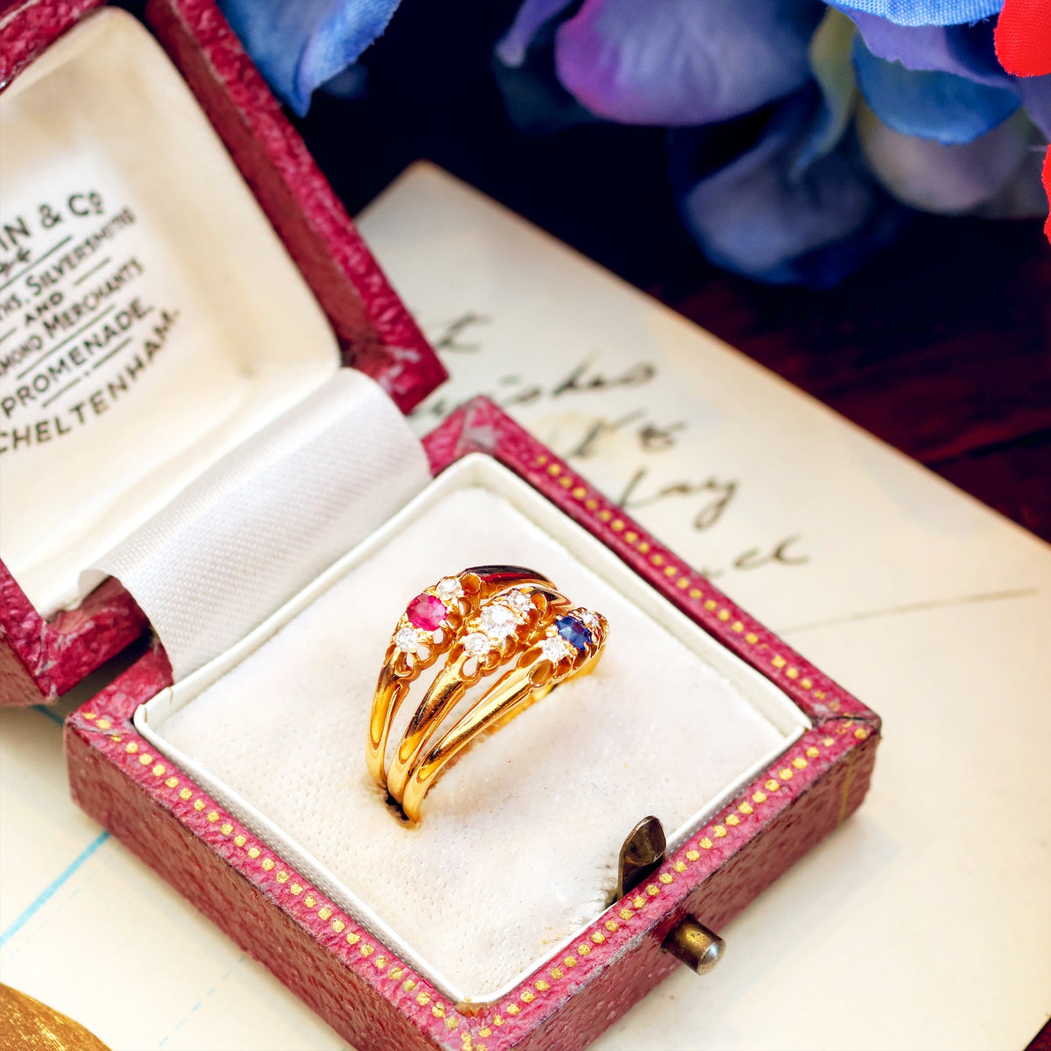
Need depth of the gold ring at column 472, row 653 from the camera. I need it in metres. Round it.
~0.16 m
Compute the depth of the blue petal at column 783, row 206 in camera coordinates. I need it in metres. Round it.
~0.20 m
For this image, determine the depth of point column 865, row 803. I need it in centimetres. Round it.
~18 cm
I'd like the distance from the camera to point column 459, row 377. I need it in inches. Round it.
~8 in
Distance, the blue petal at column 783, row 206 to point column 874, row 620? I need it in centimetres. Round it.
~4 cm
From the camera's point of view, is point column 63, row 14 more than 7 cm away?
Yep
